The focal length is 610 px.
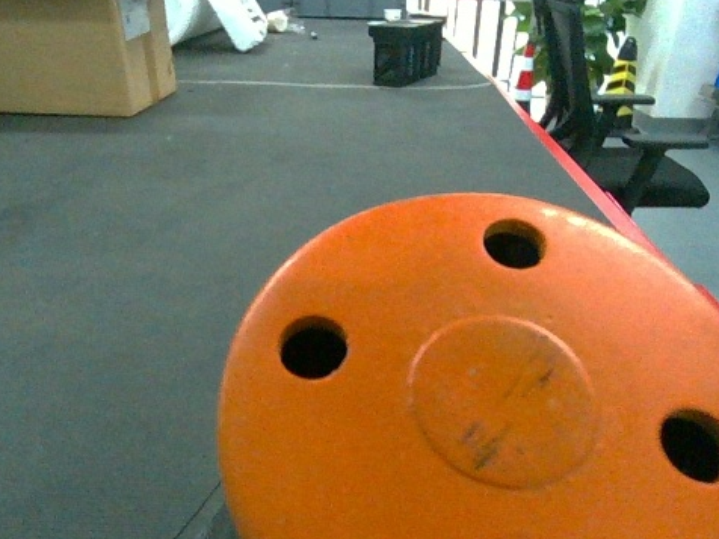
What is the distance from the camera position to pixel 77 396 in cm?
43.6

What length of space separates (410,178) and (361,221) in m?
0.831

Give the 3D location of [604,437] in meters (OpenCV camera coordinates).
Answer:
(0.028, 0.019, 0.068)

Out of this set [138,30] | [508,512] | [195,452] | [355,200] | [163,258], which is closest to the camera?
[508,512]

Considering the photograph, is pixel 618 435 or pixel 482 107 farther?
pixel 482 107

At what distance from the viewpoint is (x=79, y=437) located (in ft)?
1.303

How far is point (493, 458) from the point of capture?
6.7 centimetres

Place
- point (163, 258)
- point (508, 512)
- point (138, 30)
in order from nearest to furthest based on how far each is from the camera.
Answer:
point (508, 512) < point (163, 258) < point (138, 30)

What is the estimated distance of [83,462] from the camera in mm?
378

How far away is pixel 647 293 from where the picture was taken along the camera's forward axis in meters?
0.076

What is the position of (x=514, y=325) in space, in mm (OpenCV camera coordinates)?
(19, 7, 74)

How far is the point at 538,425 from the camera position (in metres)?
0.068

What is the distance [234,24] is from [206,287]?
1.516 meters

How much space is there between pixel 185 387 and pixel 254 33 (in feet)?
5.600

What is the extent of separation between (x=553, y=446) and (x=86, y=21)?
1228 mm

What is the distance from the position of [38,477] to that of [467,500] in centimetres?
38.2

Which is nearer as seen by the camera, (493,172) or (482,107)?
(493,172)

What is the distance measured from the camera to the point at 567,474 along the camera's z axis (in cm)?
6.6

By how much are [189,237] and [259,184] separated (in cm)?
19.5

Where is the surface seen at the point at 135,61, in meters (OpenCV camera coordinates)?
(-0.426, -0.395, 1.165)

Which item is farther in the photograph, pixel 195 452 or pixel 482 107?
pixel 482 107

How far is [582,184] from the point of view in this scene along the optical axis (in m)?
0.903

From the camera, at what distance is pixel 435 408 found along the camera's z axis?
0.230ft
